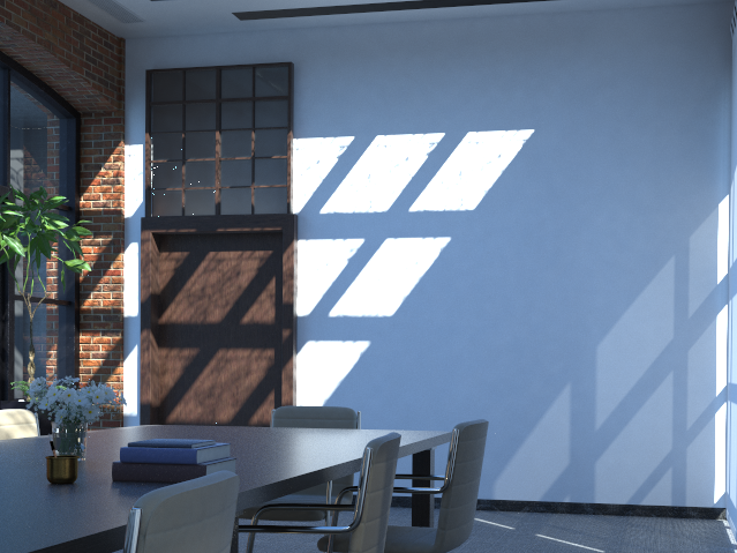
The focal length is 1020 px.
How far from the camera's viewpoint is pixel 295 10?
9.43 m

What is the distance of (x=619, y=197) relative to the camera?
806 cm

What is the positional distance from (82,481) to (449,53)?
6.22 metres

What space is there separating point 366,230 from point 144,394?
2397 mm

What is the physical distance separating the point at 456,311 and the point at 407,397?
2.69ft

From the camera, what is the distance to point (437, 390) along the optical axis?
833 centimetres

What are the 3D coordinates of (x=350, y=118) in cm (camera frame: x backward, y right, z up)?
(-875, -14, 131)

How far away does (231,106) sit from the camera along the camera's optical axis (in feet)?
29.6

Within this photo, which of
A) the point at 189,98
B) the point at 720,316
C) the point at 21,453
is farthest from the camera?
the point at 189,98

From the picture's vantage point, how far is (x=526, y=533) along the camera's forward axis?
695cm

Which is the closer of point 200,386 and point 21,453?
point 21,453

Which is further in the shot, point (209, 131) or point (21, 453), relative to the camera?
point (209, 131)

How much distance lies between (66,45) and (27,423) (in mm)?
4139

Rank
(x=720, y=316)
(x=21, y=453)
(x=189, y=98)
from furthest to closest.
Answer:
(x=189, y=98) → (x=720, y=316) → (x=21, y=453)

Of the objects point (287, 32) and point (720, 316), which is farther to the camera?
point (287, 32)

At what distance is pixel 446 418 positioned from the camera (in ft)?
27.2

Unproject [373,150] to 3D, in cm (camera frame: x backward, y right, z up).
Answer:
(-867, 5, 103)

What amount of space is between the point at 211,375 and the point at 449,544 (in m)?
4.99

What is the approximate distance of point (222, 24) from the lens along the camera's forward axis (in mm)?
8917

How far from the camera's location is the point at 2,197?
24.8 feet

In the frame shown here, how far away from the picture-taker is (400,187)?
28.1ft

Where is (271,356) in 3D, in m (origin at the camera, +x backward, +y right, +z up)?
(-8.83, -0.83, -0.69)

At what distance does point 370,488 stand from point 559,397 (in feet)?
16.6
